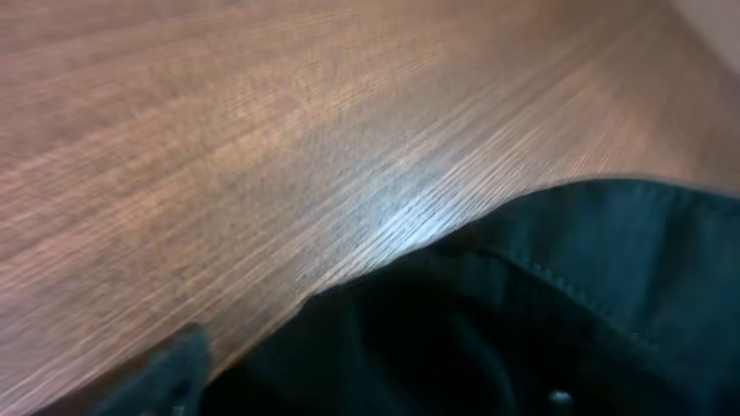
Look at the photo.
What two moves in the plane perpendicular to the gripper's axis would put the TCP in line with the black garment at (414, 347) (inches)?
0.7 inches right and 1.5 inches down
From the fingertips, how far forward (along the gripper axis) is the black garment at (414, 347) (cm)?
~3.3 centimetres
